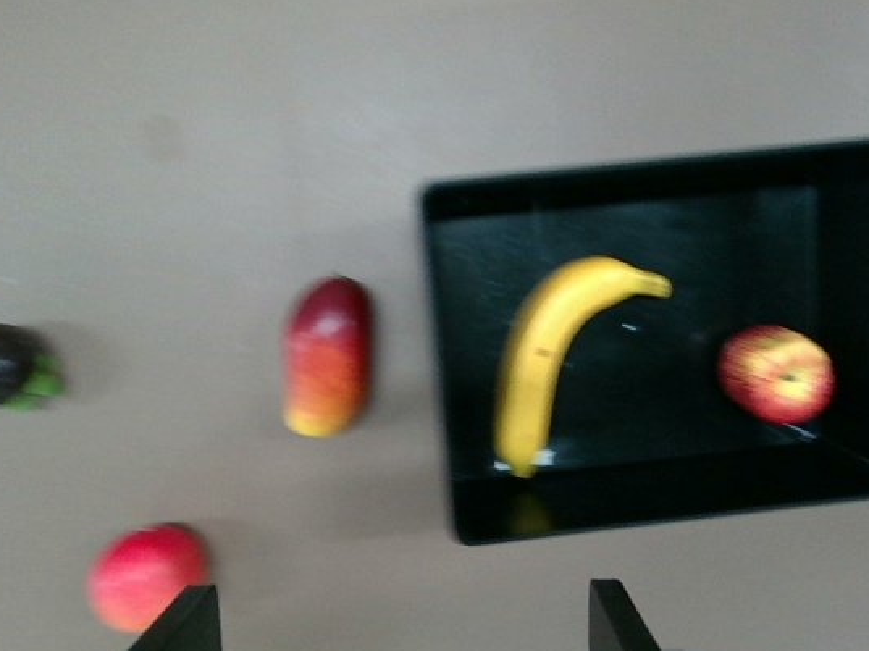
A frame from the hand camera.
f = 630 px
**Question:** If someone pokes the right side of the small red apple at pixel (x=774, y=372) from the camera's perspective, does it slide closer or farther with respect to the curved yellow banana at pixel (x=588, y=286)?
**Answer:** Closer.

**Question:** Suppose something hits the small red apple at pixel (x=774, y=372) on the side opposite the curved yellow banana at pixel (x=588, y=286). Does the small red apple at pixel (x=774, y=372) move right or left in the image?
**Answer:** Left.

